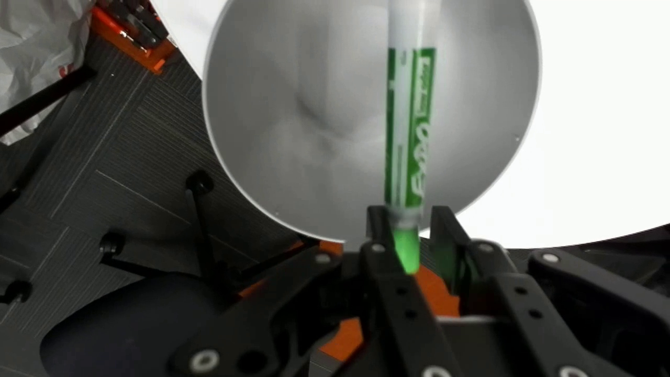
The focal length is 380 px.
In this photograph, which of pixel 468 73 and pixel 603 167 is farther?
pixel 603 167

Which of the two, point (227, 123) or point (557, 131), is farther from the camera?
point (557, 131)

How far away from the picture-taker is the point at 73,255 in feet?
4.108

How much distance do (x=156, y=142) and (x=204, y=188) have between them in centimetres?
18.2

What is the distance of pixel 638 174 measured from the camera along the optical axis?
31.0cm

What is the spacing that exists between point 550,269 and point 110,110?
113.7cm

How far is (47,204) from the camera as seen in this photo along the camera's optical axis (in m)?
1.144

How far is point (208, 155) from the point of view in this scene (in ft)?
3.625

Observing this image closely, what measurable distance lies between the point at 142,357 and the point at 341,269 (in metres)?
0.831

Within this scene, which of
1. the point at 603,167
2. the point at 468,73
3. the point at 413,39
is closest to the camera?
the point at 413,39

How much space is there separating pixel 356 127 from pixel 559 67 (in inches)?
5.57

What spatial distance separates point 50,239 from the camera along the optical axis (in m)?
1.212

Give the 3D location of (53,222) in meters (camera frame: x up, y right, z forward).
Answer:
(-0.099, -0.872, 1.178)

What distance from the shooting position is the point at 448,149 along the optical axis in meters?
0.256

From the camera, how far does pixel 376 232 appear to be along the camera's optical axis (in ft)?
0.472

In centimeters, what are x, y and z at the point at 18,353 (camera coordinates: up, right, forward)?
(-63.4, -124.5, 149.8)

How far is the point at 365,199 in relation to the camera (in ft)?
0.847

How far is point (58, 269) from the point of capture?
128.3 cm

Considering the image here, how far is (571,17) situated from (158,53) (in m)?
0.940

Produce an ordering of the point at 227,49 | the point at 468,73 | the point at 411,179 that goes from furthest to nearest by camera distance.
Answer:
1. the point at 468,73
2. the point at 227,49
3. the point at 411,179

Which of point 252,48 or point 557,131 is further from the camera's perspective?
point 557,131

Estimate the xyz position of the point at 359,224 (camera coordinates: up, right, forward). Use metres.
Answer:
(-0.022, 0.014, 0.245)

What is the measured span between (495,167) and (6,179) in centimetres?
134.4
